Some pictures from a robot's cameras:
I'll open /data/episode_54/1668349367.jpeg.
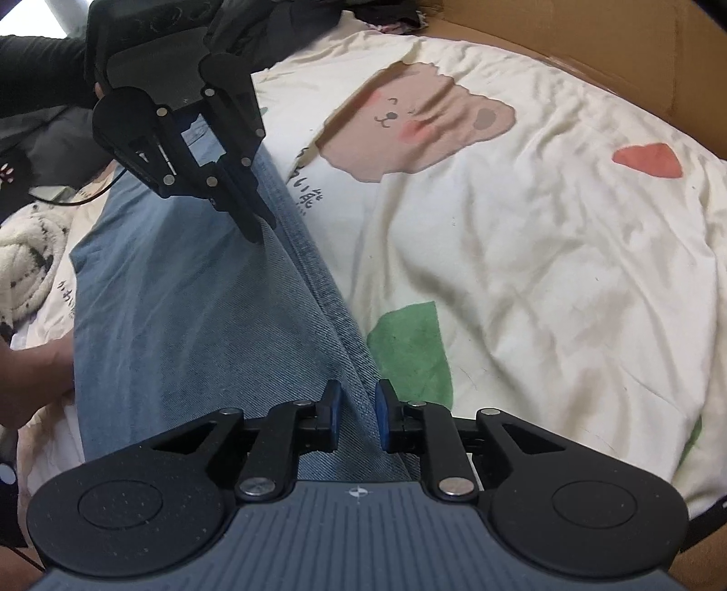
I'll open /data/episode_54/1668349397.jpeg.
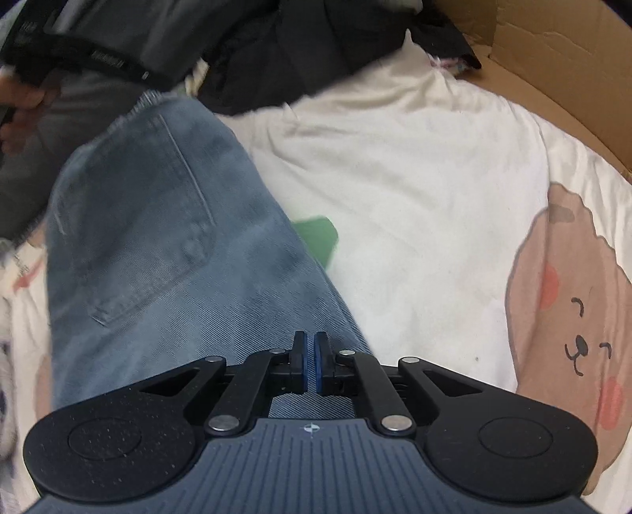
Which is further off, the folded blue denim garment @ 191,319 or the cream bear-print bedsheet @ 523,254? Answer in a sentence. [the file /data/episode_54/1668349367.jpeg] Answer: Looking at the folded blue denim garment @ 191,319 and the cream bear-print bedsheet @ 523,254, the one further back is the folded blue denim garment.
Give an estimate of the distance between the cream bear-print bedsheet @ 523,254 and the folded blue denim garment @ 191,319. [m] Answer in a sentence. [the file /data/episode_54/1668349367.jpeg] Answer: The estimated distance from the folded blue denim garment @ 191,319 to the cream bear-print bedsheet @ 523,254 is 0.235 m.
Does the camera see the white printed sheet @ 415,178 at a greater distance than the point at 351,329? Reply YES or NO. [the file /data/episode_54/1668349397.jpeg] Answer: YES
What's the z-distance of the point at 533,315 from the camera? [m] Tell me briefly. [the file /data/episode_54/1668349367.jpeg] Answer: The scene depth at the point at 533,315 is 0.174 m.
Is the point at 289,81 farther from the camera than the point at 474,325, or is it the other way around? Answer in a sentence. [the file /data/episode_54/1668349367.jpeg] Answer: Of the point at 289,81 and the point at 474,325, the more distant from the viewpoint is the point at 289,81.
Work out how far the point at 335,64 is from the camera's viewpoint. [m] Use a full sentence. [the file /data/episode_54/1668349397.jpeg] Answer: The camera's distance to the point at 335,64 comes out to 0.266 m.
